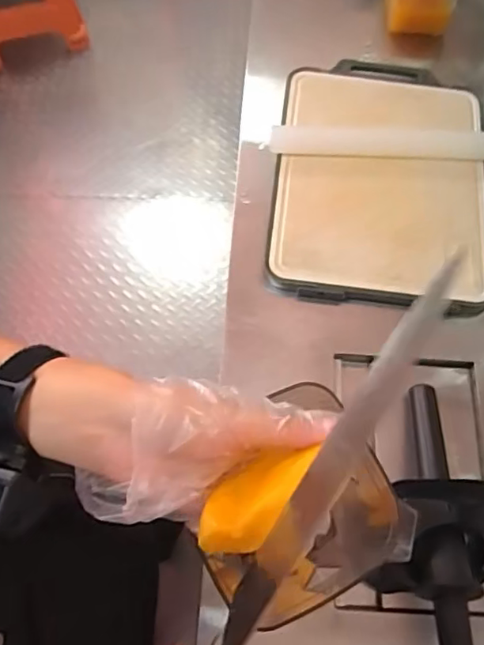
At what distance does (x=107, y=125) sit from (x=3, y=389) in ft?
5.440

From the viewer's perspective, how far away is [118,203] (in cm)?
166.0

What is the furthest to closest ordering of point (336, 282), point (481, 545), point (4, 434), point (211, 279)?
point (211, 279), point (336, 282), point (481, 545), point (4, 434)

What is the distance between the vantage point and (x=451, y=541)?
55.6 cm

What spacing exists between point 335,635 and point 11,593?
0.358 metres

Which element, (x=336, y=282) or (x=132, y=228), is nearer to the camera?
(x=336, y=282)

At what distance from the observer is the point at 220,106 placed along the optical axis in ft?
5.873

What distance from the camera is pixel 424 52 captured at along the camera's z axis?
2.963 ft

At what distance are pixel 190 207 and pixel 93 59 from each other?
697 millimetres

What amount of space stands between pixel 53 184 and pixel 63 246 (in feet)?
0.768

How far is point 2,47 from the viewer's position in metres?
1.787

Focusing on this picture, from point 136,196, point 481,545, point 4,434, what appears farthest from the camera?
point 136,196

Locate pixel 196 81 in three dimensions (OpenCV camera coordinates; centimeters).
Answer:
(-15.7, -83.5, 185.3)

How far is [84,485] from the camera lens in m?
0.309

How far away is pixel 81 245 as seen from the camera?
5.267 ft

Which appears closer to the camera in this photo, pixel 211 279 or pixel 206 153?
pixel 211 279

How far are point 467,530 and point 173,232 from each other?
50.29 inches

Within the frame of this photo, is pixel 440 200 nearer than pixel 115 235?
Yes

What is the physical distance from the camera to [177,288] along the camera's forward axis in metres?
1.540

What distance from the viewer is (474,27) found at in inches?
35.52

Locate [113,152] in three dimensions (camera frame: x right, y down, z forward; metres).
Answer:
(-0.412, -0.551, 1.750)

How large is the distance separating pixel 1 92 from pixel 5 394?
1856 millimetres

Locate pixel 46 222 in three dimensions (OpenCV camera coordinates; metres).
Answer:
(-0.580, -0.300, 1.637)
